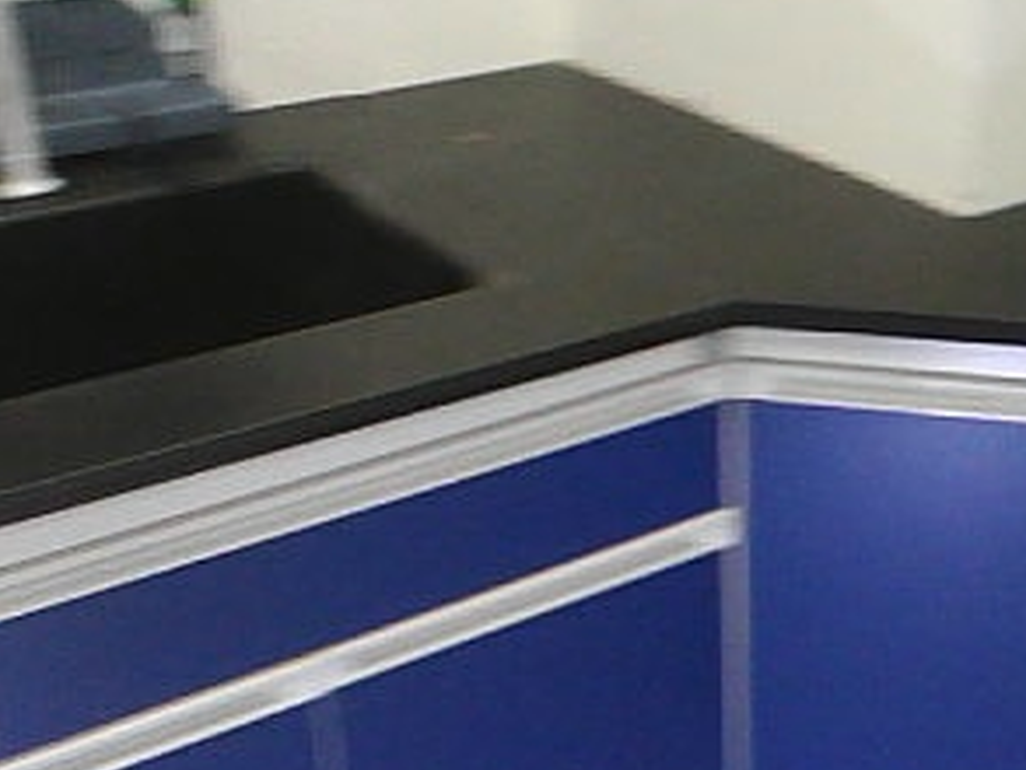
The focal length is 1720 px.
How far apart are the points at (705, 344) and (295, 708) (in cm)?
44.3
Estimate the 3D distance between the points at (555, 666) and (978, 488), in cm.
39.9
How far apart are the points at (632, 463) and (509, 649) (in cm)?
18.9
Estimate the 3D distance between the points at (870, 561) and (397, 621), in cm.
41.0
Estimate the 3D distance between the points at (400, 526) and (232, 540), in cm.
13.6
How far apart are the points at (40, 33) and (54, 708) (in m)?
0.826
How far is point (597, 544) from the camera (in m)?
1.500
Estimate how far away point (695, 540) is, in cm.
153.2
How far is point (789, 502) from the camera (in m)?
1.491
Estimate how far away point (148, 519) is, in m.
1.219
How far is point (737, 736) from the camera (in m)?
1.607
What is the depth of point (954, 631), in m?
1.521
